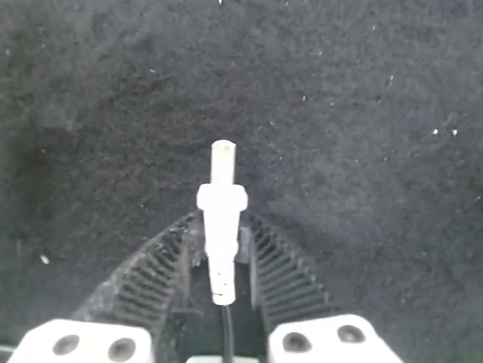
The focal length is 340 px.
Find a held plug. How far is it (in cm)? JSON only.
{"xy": [220, 219], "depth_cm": 10.4}
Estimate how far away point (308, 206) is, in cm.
12.3
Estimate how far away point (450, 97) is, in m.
0.118
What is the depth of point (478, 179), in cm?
12.3
